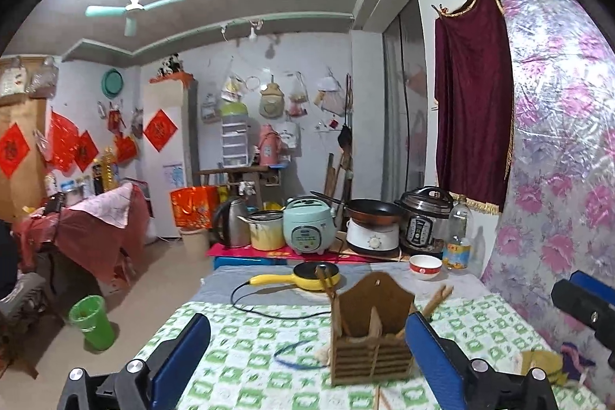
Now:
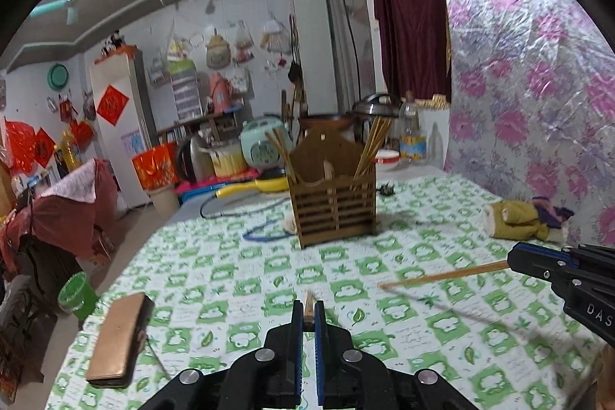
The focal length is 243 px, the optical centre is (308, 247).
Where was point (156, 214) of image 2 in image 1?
[185, 254]
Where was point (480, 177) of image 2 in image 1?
[516, 296]
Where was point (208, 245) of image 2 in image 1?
[237, 354]
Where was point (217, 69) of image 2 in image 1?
[269, 120]
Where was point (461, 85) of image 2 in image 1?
[516, 197]
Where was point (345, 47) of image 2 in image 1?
[397, 116]
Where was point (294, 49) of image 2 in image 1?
[347, 112]
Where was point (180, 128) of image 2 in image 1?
[223, 173]
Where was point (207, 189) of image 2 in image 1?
[241, 262]
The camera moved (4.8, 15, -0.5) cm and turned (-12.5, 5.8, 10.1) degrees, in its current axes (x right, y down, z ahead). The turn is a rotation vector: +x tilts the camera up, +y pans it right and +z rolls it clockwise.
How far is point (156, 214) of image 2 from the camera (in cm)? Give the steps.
Same point in image 1: (185, 254)
Lens distortion: too large to triangulate
Depth by eye ≈ 198.2 cm
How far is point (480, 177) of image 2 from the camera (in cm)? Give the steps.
Same point in image 1: (516, 296)
Lens distortion: too large to triangulate
Depth by eye ≈ 64.9 cm
